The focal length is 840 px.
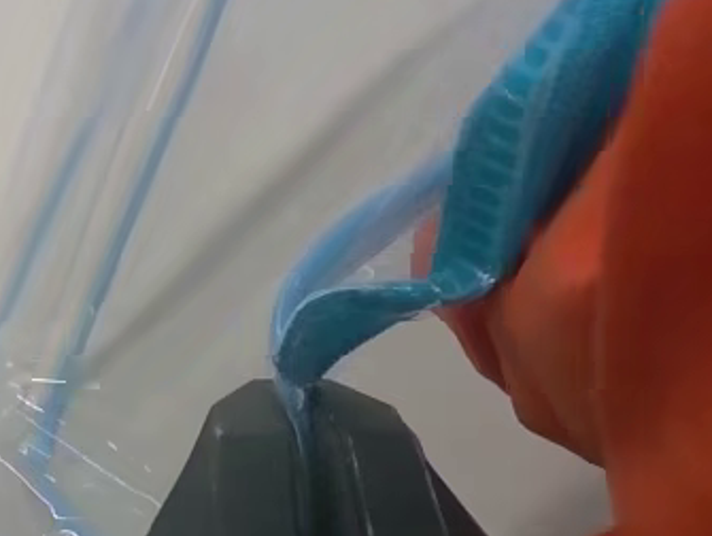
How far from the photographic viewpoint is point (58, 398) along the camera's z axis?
170 mm

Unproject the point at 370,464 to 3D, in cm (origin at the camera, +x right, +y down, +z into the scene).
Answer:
(0.1, 1.7, 7.2)

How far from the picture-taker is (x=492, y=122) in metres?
0.076

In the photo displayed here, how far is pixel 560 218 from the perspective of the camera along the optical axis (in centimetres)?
7.4

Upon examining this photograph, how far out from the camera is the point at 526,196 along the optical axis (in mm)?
76

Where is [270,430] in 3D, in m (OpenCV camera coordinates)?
(-0.008, 0.015, 0.076)

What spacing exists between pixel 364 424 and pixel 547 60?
0.035 metres

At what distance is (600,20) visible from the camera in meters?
0.073

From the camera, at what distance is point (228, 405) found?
0.263 ft

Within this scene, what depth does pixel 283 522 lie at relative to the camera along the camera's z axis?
6.5cm

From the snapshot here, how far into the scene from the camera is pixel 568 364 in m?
0.073

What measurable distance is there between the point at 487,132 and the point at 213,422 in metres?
0.036

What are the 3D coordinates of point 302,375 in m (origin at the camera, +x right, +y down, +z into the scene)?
(-0.006, 0.011, 0.086)

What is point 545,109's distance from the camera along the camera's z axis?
7.4 centimetres
